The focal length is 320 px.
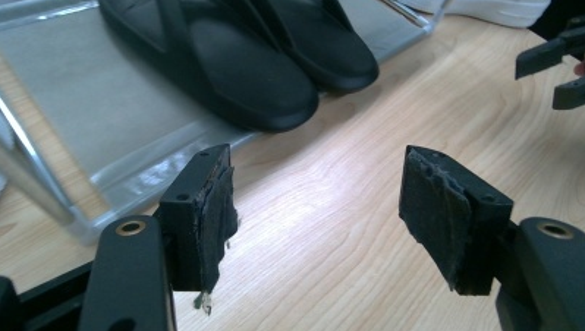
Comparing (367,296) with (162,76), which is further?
(162,76)

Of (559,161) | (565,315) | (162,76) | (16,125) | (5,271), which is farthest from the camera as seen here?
(559,161)

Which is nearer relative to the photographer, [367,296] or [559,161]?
[367,296]

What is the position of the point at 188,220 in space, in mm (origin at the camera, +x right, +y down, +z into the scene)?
(-23, 12, 71)

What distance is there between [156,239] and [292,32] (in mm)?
296

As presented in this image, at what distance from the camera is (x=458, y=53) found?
0.429 meters

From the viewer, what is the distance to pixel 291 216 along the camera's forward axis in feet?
0.821

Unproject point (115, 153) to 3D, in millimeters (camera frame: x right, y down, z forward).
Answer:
(-138, -10, 244)

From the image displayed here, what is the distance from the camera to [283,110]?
0.259m

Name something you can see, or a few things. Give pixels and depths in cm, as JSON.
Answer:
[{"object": "slippers", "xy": [255, 54], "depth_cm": 28.9}]

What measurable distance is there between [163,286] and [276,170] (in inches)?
8.57

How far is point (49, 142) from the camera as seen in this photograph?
0.240 m

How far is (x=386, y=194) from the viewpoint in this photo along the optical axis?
11.03 inches

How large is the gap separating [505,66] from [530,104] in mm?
70

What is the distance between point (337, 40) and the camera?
1.075 feet

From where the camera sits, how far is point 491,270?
0.252 ft

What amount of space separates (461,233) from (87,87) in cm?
30.8

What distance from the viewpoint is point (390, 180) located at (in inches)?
11.38
